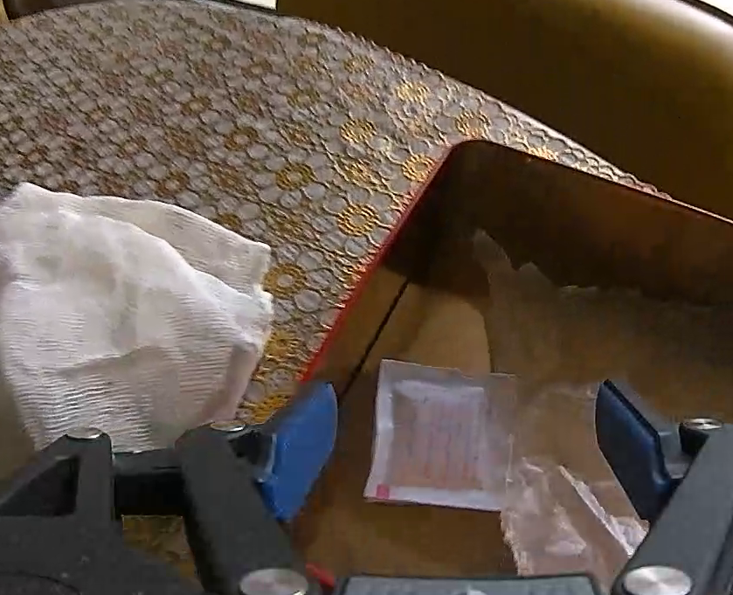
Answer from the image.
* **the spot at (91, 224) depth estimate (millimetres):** 257
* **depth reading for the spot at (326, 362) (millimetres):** 207
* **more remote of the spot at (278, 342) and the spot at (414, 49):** spot at (414, 49)
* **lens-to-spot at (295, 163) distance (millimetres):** 342
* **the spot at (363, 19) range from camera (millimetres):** 665
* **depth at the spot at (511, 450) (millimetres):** 226
